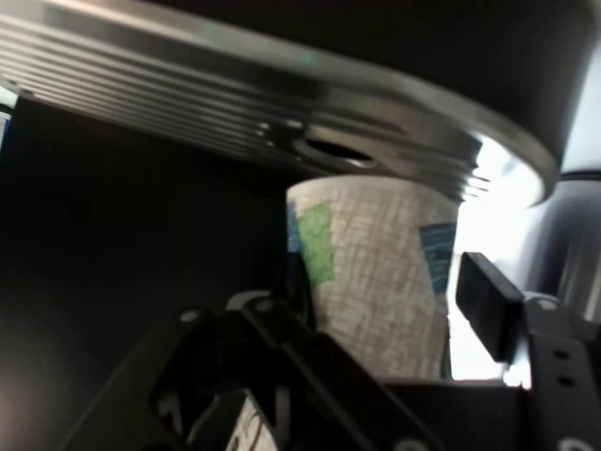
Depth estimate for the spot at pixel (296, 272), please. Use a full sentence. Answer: From the viewpoint of this photo, the spot at pixel (296, 272) is 14.4 cm away.
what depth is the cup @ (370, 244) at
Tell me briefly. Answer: The cup @ (370, 244) is at a depth of 14.5 cm.
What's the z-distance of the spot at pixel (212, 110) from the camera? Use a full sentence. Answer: The distance from the camera to the spot at pixel (212, 110) comes out to 13.1 cm.
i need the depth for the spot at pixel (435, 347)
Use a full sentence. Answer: In this image, the depth of the spot at pixel (435, 347) is roughly 14.8 cm.
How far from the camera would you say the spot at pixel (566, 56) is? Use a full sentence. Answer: From the viewpoint of this photo, the spot at pixel (566, 56) is 10.0 cm away.
